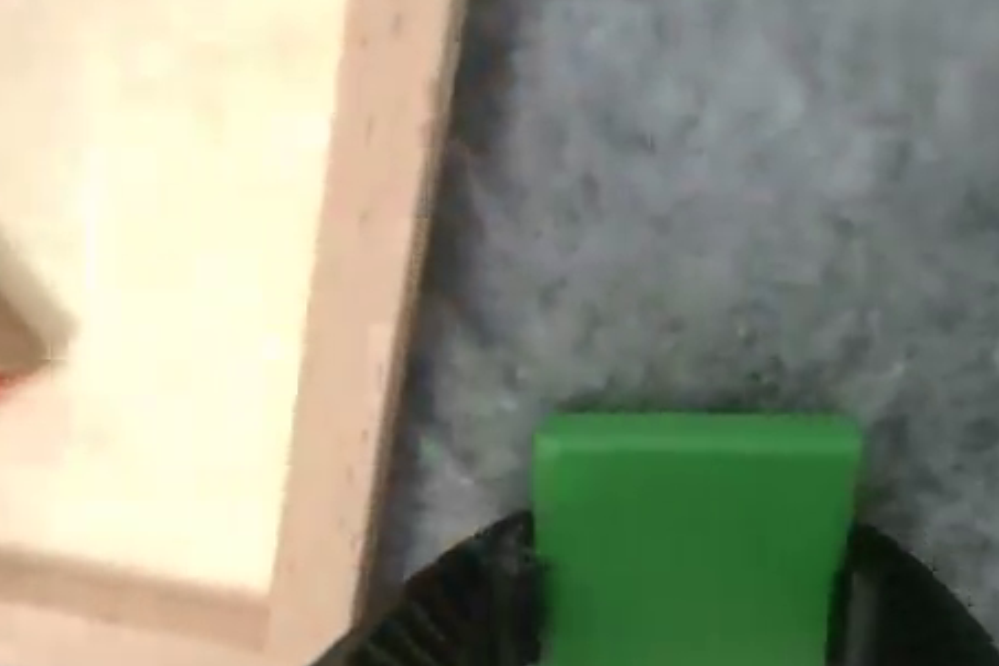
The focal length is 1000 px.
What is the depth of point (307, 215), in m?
0.11
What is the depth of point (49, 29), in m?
0.10
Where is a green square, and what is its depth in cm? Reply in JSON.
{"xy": [695, 561], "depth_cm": 10.7}
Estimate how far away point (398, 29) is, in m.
0.09
